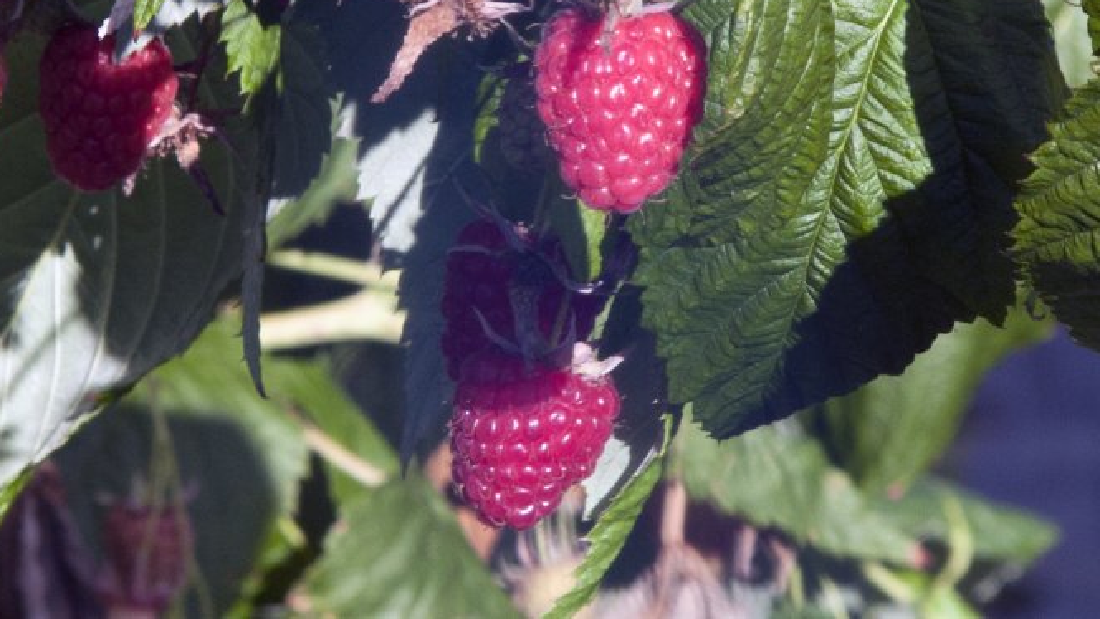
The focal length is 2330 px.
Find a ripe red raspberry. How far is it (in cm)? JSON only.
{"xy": [619, 101], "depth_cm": 26.6}
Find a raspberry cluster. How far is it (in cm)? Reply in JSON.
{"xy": [521, 376], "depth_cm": 29.4}
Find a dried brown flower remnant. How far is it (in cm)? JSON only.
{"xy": [439, 9], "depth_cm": 26.9}
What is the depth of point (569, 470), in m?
0.296
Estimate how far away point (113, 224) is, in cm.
33.1
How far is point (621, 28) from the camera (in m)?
0.262
